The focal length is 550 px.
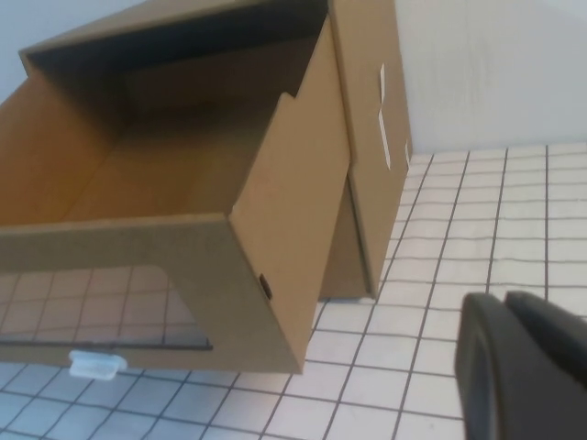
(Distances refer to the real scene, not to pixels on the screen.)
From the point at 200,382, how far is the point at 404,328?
18.3 cm

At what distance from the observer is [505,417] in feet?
0.226

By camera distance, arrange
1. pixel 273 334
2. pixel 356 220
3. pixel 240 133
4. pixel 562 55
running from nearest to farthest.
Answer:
pixel 273 334
pixel 356 220
pixel 240 133
pixel 562 55

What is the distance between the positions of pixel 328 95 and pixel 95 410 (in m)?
0.332

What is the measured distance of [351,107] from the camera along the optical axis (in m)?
0.446

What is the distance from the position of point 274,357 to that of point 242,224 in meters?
0.098

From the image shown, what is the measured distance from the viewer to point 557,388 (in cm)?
7.7

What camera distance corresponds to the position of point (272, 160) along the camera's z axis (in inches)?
11.36

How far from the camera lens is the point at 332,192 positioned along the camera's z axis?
15.74 inches

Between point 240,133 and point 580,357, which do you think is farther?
point 240,133

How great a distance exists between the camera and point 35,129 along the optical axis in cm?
49.2

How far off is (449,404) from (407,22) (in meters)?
0.486

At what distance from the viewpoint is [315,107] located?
0.366 metres

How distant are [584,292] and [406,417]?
0.645ft

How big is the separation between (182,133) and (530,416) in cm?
54.3

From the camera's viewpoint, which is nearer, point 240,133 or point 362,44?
point 362,44

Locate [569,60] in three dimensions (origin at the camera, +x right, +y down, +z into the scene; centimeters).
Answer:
(33.7, -19.8, 66.5)

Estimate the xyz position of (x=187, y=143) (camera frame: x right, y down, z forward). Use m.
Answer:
(-0.100, -0.084, 0.563)

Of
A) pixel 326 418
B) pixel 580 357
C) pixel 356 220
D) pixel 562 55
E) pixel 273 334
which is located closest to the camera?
pixel 580 357

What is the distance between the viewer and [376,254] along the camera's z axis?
0.541 metres

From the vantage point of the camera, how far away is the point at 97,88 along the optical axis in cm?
57.2

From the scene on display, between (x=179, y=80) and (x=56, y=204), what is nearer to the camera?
(x=56, y=204)

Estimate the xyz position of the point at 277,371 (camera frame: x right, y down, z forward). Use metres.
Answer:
(-0.005, 0.084, 0.321)
